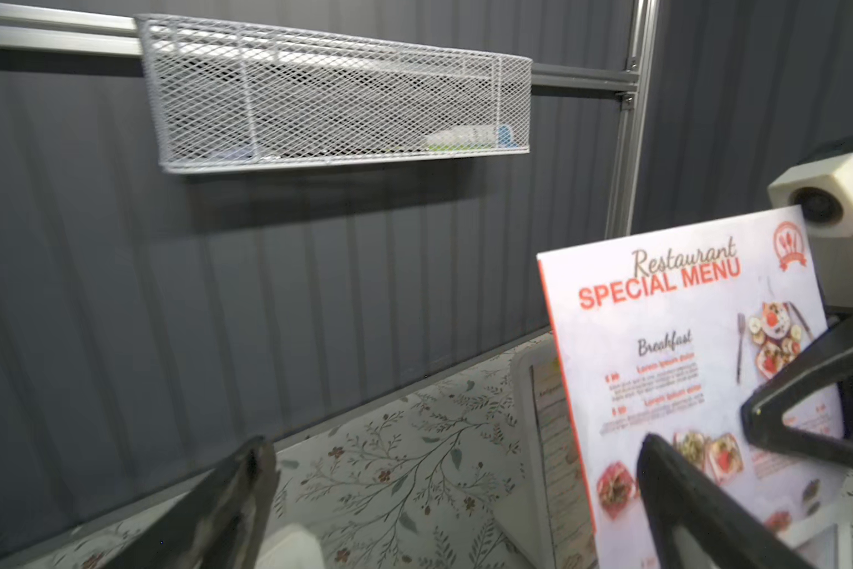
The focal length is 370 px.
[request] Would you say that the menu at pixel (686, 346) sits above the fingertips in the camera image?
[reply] yes
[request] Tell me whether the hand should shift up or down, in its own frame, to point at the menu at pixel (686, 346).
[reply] down
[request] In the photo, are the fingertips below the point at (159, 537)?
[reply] no
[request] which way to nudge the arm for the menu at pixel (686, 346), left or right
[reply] right
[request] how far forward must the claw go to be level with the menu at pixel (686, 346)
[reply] roughly 0.060 m
